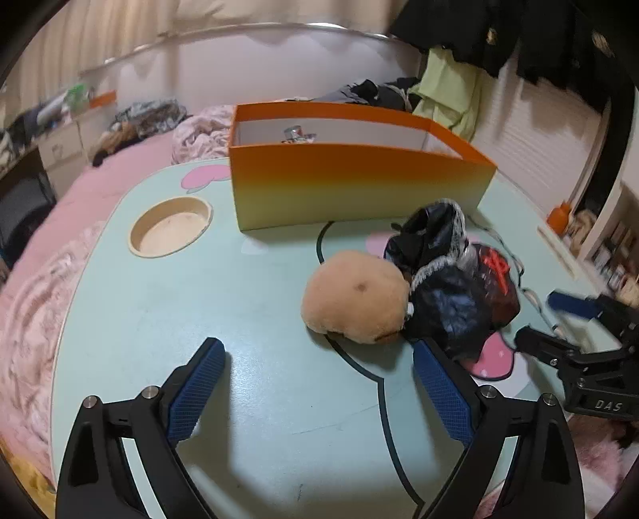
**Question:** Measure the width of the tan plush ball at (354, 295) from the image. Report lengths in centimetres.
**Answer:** I'd put it at 4.9 cm.

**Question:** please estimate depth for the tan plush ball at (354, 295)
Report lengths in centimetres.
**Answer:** It's about 10.6 cm away.

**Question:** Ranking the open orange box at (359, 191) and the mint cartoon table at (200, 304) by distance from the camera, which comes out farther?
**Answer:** The open orange box, I'd say.

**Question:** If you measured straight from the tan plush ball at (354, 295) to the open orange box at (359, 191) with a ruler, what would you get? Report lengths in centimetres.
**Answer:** 9.4 cm or so.

